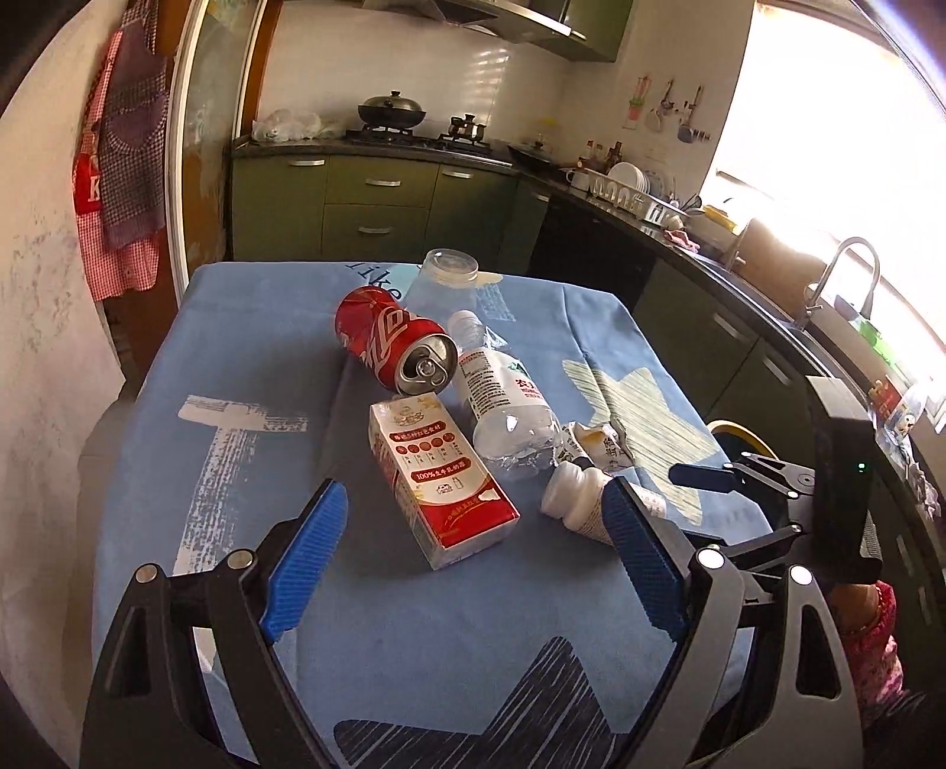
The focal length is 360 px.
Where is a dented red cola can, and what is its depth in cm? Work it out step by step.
Location: (412, 356)
Endpoints: (375, 373), (413, 314)
Span in the image = sqrt((413 - 375)^2 + (373 - 314)^2) = 70 px
Actual span: about 4.9 cm
Depth = focal length * actual span / span in the image = 360 * 4.9 / 70 = 25.2 cm
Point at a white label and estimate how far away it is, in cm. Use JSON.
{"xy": [494, 380], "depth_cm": 25.2}
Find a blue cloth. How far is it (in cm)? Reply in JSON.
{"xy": [395, 642], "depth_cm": 15.9}
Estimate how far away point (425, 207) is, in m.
1.425
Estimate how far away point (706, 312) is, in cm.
80.2
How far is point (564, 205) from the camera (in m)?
1.240
